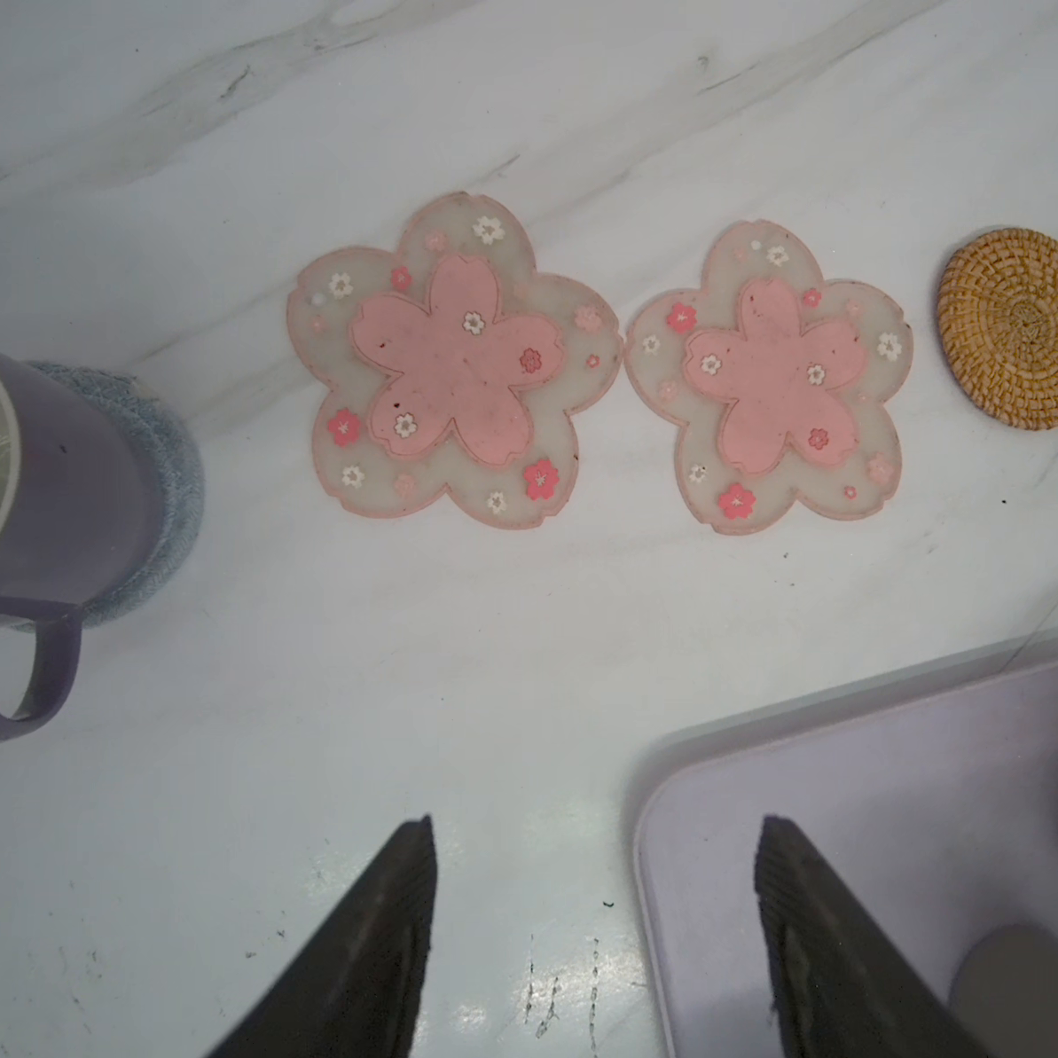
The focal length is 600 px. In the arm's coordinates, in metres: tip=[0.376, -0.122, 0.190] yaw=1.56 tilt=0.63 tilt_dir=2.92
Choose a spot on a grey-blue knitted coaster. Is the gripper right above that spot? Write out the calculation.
Grey-blue knitted coaster: pixel (149, 423)
Where the gripper would land: (539, 700)
Gap right in the picture ≈ -0.170 m
Gap up in the picture ≈ 0.112 m
Picture right, in the arm's axes = (cos(yaw), sin(yaw)) = (cos(1.56), sin(1.56)) = (0.011, 1.000)
Picture up, in the arm's axes = (-sin(yaw), cos(yaw)) = (-1.000, 0.011)
Move = gap right × picture right + gap up × picture up = -0.170 × (0.011, 1.000) + 0.112 × (-1.000, 0.011) = (-0.114, -0.169) m
Target = tip + move = (0.376, -0.122) + (-0.114, -0.169) = (0.262, -0.291) m
Length of the move = √((-0.114)² + (-0.169)²) = 0.204 m
Lined up (within 0.02 m)? 0.204 ≥ 0.02, so no
